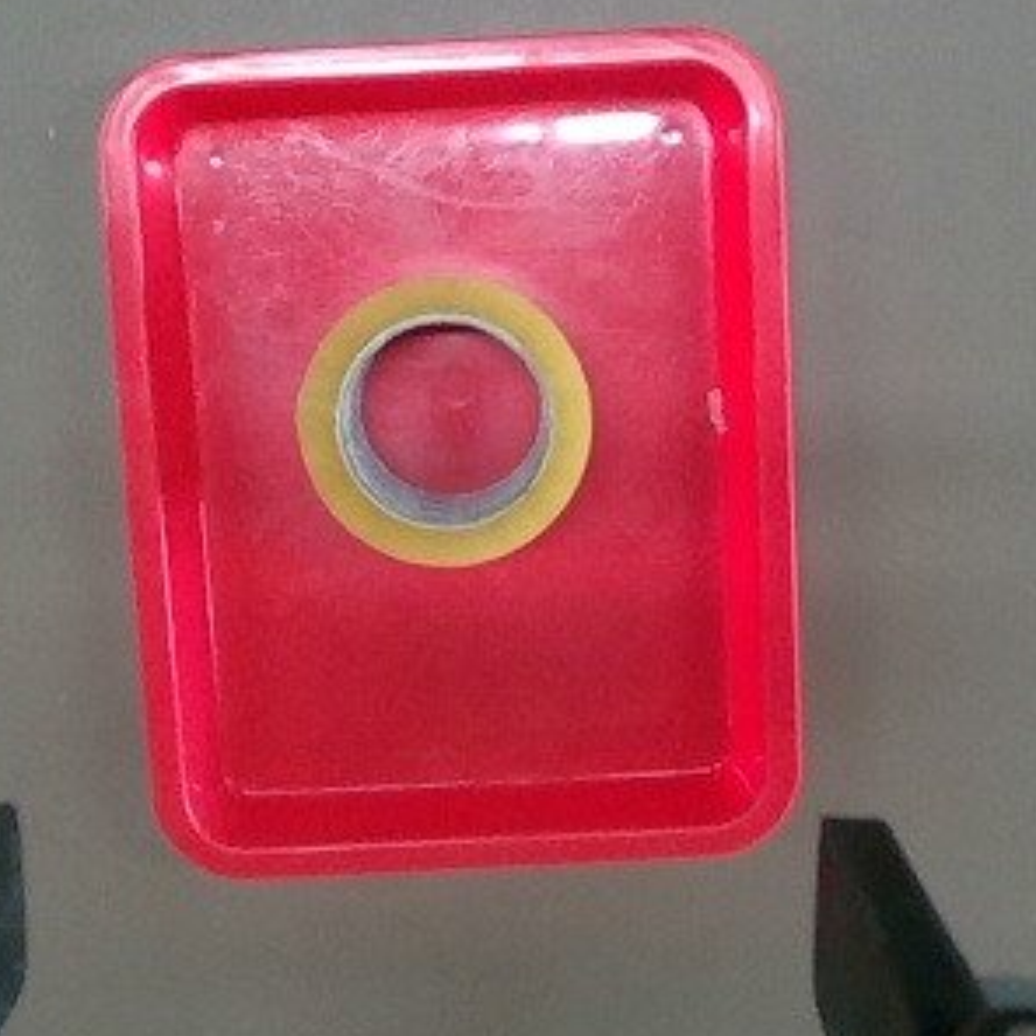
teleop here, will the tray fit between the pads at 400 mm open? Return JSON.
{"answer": true}
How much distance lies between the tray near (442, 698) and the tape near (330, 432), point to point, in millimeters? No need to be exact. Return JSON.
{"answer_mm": 134}
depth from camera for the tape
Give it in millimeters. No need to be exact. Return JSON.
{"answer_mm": 521}
